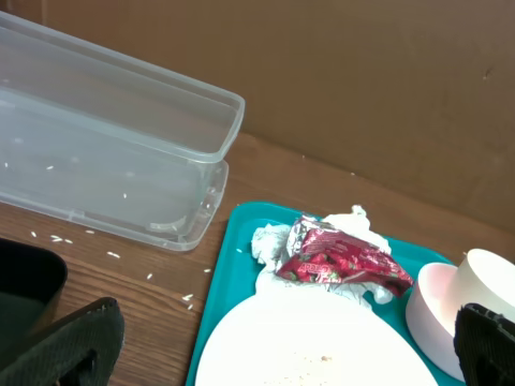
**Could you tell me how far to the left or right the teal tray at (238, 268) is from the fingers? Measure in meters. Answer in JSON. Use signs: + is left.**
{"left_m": 0.050}

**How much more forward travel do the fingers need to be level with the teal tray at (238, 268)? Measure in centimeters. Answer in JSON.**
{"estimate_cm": 19.6}

